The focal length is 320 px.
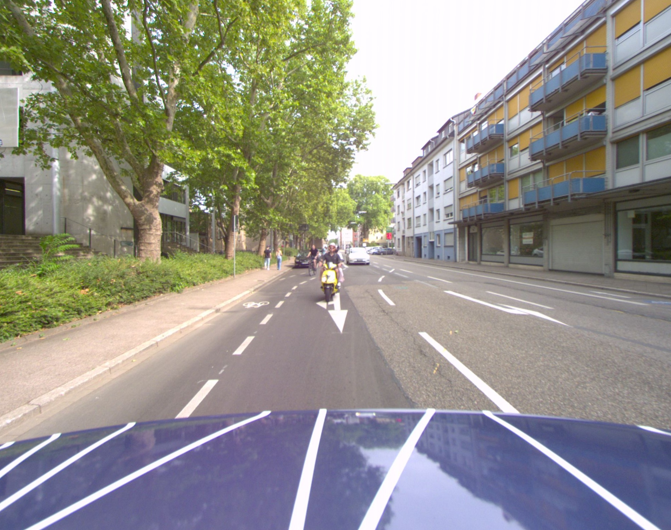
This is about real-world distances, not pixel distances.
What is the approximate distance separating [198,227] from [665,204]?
154ft

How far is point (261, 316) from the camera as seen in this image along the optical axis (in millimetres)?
8111

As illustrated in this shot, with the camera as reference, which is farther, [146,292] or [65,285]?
[146,292]

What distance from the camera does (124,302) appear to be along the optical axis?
24.8 ft

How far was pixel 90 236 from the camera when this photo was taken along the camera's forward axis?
55.7 feet

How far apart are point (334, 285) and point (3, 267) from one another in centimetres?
1173

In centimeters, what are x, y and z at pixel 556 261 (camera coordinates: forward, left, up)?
(1795, -1205, 23)

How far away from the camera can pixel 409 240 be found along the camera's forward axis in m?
49.8

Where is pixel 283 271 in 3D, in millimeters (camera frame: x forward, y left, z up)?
(22712, 3792, -422)

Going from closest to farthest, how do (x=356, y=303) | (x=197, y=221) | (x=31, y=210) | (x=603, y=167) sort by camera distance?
(x=356, y=303)
(x=603, y=167)
(x=31, y=210)
(x=197, y=221)

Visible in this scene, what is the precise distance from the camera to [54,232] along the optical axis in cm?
1569

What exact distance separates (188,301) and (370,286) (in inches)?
282

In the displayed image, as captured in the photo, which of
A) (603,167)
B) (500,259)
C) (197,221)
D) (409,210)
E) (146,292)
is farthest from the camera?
(409,210)

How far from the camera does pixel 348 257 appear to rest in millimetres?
29499

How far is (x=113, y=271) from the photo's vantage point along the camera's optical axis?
822 centimetres

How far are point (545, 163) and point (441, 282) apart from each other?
10154mm

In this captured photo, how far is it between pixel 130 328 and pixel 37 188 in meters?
16.0

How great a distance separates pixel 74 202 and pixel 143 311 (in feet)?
43.2

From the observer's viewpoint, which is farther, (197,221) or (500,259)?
(197,221)

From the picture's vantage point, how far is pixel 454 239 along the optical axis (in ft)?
104

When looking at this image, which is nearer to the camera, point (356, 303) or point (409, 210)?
point (356, 303)

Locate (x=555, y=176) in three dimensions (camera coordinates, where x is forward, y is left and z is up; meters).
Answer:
(17.87, -12.07, 4.92)

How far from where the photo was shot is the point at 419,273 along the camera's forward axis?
20.3 metres
